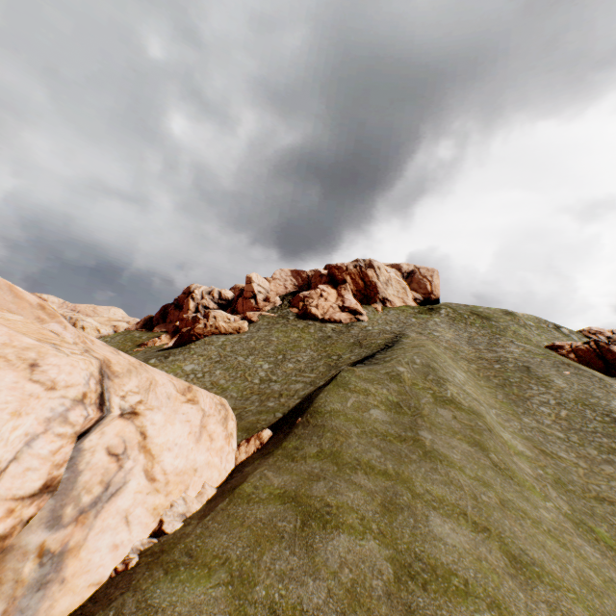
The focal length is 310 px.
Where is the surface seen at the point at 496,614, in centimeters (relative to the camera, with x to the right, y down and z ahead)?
(477, 778, 781)

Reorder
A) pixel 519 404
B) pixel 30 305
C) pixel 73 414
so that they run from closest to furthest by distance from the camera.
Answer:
pixel 73 414 → pixel 30 305 → pixel 519 404

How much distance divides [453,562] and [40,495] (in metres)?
11.2

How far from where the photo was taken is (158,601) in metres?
7.63

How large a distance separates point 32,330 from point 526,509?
20.2 meters

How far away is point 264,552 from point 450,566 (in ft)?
17.9

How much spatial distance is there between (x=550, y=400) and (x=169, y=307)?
68.5 metres

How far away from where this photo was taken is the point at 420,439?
15.5 m

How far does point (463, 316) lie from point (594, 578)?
5078 centimetres

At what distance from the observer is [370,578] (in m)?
8.34

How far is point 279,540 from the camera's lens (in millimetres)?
9320

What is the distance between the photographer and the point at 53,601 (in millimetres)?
7988

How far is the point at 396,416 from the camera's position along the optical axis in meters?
18.1

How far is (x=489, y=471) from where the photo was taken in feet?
48.4

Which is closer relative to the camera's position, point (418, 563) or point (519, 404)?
point (418, 563)

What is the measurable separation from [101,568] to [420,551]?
9.49 metres

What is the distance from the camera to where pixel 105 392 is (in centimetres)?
1034

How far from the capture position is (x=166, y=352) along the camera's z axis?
40.0m

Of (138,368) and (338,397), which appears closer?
(138,368)

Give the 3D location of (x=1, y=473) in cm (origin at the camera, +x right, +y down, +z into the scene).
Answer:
(-668, 359, 671)

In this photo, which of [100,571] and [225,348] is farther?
[225,348]

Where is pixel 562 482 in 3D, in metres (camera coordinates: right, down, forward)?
(13.78, 9.46, 16.67)

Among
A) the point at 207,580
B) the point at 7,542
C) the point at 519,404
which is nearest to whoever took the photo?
the point at 7,542
